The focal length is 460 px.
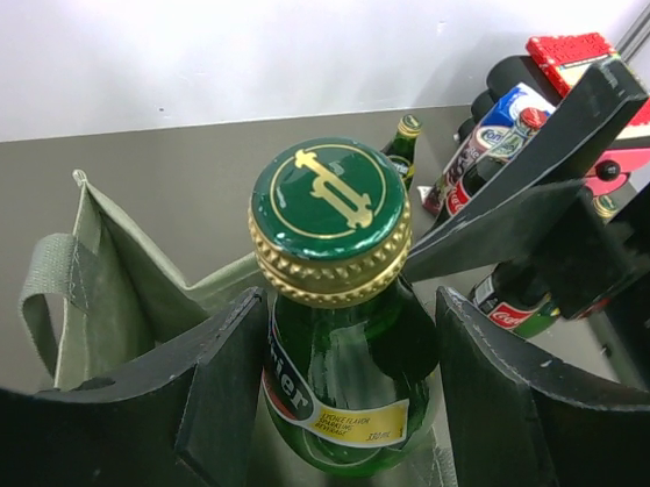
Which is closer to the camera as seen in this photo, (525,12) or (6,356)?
(6,356)

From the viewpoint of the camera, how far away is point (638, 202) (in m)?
0.167

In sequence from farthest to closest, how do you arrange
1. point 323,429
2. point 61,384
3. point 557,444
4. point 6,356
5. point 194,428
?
point 6,356 → point 61,384 → point 323,429 → point 194,428 → point 557,444

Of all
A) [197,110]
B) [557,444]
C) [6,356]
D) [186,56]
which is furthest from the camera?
[197,110]

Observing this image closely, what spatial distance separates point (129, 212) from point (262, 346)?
1.832 ft

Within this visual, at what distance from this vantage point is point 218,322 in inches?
4.33

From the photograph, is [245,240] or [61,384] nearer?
[61,384]

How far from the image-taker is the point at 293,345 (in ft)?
0.433

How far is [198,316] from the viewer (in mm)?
355

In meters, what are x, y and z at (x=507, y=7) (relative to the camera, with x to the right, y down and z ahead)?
(0.292, -0.377, 0.701)

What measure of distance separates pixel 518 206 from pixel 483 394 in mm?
104

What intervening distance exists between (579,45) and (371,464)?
2.428 feet

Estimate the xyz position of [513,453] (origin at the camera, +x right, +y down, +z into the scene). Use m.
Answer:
(0.031, 0.034, 0.072)

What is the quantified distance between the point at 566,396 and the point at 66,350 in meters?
0.245

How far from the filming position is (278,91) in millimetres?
723

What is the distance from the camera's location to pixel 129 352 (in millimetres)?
351

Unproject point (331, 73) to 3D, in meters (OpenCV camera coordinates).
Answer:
(0.012, -0.271, 0.722)

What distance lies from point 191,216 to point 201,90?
195 mm

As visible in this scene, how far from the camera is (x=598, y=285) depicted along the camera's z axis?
0.174 meters

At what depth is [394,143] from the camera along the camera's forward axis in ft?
1.876

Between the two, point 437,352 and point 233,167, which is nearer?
point 437,352

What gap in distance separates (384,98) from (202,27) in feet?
1.107

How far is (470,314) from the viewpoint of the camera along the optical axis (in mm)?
112
